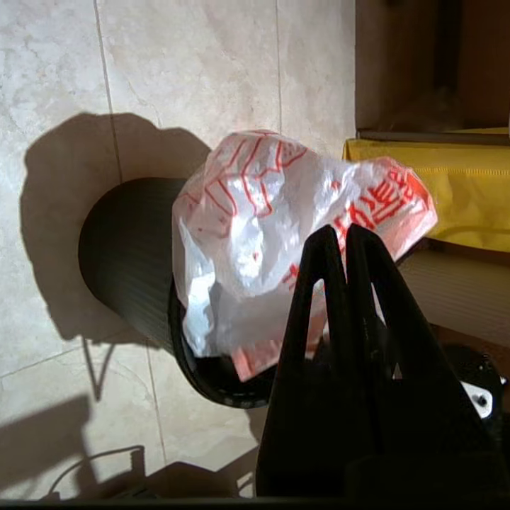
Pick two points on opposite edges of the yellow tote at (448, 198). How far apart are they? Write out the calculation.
Real span: about 18.9 cm
Edge pixels: (444, 242), (455, 142)
Span in the image = sqrt((455 - 444)^2 + (242 - 142)^2) = 101 px
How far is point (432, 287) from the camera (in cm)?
89.1
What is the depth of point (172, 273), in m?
0.409
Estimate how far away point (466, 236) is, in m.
0.842
